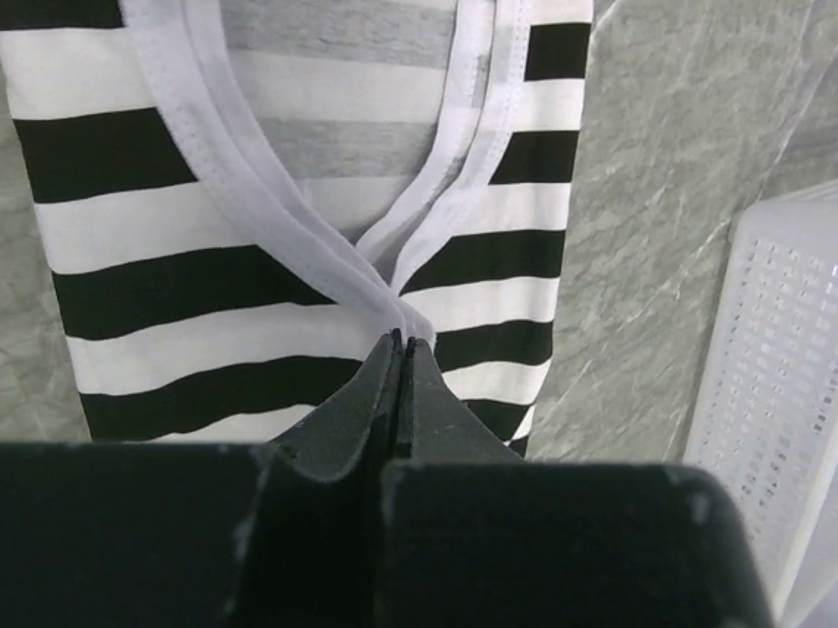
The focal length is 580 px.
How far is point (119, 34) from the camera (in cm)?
14.4
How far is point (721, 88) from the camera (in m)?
0.32
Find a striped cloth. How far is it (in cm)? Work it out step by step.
Pixel: (213, 321)
Endpoints: (32, 188), (569, 188)
Size in pixels = 569 - 32 = 537 px
Physical size ~ 18.2 cm
Depth = focal length * physical size / size in pixels = 580 * 18.2 / 537 = 19.7 cm
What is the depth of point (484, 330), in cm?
23.8
